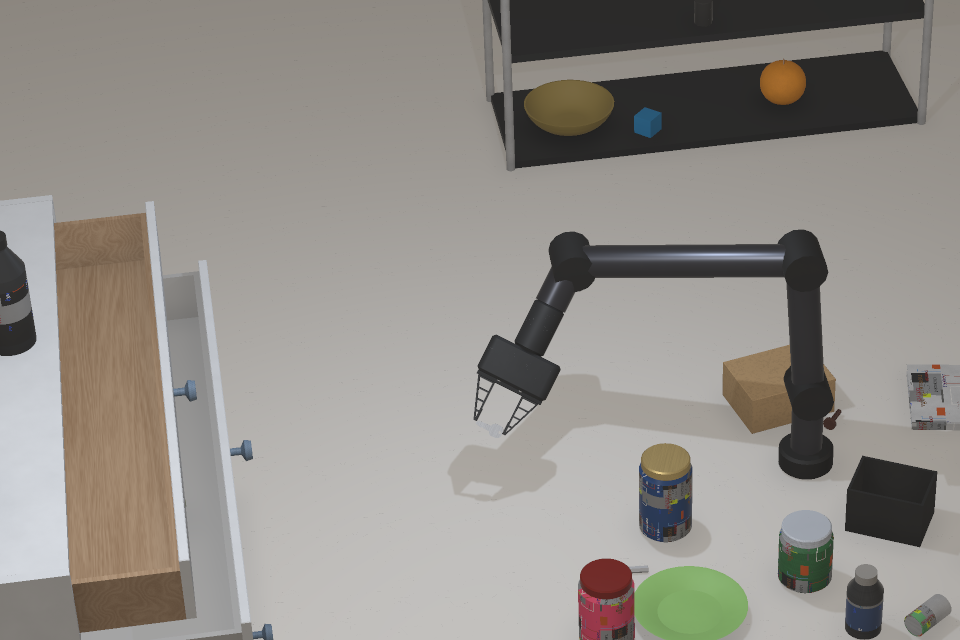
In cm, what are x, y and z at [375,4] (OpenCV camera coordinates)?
(-19.6, -59.3, 521.3)

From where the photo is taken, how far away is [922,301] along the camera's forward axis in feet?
14.377

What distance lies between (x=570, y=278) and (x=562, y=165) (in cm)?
82.5

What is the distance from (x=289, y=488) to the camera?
159.99 inches

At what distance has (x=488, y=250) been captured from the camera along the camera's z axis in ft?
14.899

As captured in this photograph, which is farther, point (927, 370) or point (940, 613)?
point (927, 370)

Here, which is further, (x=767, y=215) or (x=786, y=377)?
(x=767, y=215)

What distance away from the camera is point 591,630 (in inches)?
146.66

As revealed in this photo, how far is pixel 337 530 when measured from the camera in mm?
3983

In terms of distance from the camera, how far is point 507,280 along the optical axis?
176.00 inches

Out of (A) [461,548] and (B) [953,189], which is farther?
(B) [953,189]

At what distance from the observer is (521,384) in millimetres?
3946

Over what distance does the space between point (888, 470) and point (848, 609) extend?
11.14 inches

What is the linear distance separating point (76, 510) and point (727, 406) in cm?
119.8

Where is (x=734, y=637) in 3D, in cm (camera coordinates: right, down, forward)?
(34.6, 43.2, 377.1)

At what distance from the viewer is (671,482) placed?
3.868 m

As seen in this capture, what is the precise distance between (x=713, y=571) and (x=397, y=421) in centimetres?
59.0
